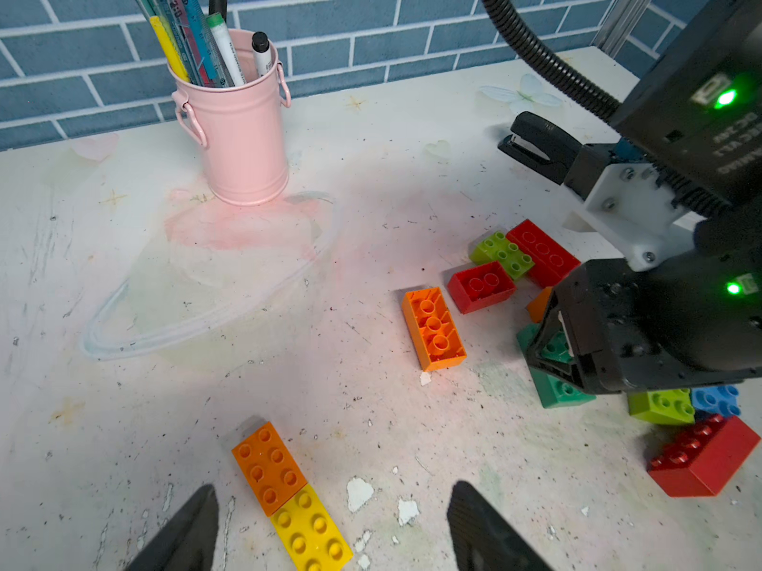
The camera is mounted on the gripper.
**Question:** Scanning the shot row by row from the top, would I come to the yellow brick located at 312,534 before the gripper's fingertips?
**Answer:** No.

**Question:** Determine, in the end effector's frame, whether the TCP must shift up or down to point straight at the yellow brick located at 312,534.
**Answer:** Down.

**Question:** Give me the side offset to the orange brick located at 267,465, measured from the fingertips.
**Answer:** Left by 4.5cm.

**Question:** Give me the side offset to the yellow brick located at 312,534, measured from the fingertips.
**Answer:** Left by 1.3cm.

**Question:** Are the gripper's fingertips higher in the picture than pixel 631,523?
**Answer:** Yes.

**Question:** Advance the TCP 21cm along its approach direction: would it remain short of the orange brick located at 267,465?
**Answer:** No.

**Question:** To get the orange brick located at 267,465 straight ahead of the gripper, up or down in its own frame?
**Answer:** Down.

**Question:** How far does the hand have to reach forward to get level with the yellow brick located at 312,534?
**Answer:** 5.7cm.

